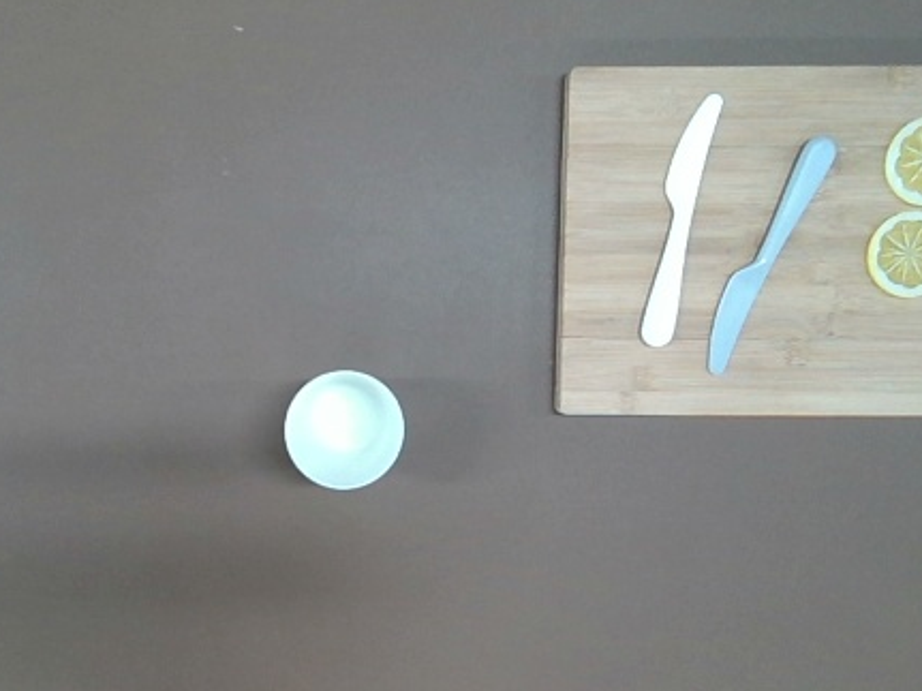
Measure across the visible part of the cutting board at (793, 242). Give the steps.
Real span ≈ 24.0 cm
Opposite edges: (793, 67), (793, 413)
Span in the image = 413 − 67 = 346 px
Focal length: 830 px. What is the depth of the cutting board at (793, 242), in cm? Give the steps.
Distance from the camera = focal length × real span ÷ span in the image = 830 × 24.0 ÷ 346 = 57.6 cm
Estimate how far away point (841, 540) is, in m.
0.612
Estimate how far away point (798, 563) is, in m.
0.616
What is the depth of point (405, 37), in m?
0.573
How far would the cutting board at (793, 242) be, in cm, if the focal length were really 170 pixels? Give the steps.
Distance from the camera = focal length × real span ÷ span in the image = 170 × 24.0 ÷ 346 = 11.8 cm
